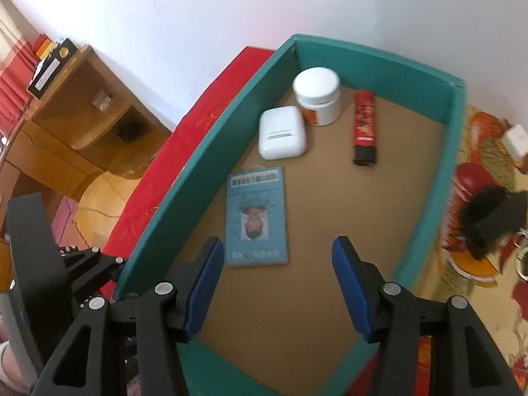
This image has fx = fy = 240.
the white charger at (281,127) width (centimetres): 4.3
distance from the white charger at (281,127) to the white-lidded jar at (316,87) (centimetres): 4.9
